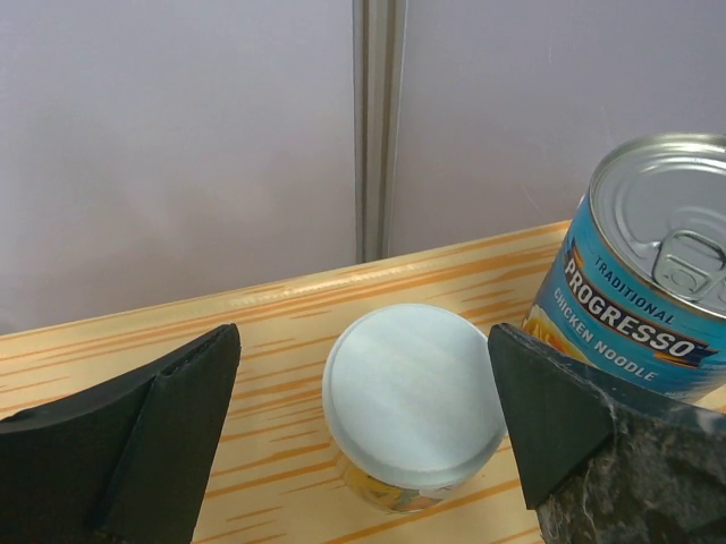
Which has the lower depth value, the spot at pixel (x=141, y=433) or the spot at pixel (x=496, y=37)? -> The spot at pixel (x=141, y=433).
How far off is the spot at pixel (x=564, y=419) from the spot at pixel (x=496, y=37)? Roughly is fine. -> 28 cm.
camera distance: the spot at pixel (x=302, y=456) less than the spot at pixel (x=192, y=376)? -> No.
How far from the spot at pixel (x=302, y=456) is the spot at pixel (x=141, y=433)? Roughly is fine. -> 14 cm.
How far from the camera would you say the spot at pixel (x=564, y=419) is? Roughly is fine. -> 9 cm.
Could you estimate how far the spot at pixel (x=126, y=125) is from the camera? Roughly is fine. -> 28 cm.
